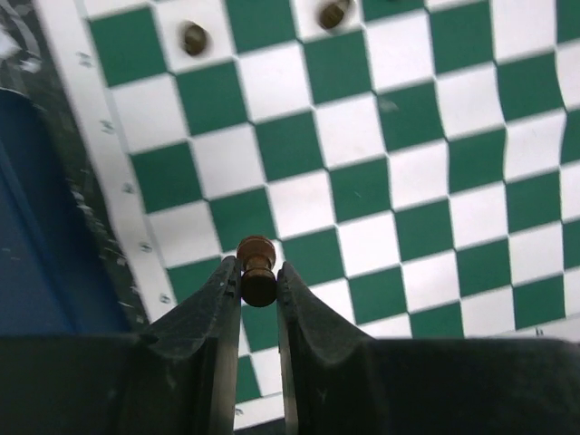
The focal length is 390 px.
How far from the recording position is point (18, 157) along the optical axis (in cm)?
17.6

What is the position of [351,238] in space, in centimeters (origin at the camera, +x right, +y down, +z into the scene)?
(3.8, 1.4, 25.2)

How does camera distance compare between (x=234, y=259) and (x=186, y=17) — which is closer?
(x=234, y=259)

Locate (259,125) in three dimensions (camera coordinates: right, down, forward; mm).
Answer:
(-18, -53, 227)

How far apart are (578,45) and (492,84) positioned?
55 mm

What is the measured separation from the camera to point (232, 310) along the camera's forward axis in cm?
9.8

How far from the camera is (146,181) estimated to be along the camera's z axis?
0.744 feet

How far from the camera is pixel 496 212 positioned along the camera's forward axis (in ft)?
0.856

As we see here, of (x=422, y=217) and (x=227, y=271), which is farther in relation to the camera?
(x=422, y=217)

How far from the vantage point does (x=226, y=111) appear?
8.78 inches

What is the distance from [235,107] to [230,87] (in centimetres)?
1.1

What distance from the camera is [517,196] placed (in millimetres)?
260

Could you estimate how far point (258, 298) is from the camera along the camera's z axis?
0.453 ft

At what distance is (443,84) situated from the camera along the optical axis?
0.773ft

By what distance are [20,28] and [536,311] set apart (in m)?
0.369

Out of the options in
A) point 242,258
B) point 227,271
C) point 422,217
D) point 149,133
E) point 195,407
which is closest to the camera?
point 195,407

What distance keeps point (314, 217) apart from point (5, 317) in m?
0.205

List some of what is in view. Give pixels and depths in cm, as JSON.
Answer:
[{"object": "board", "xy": [431, 181], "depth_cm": 24.9}]
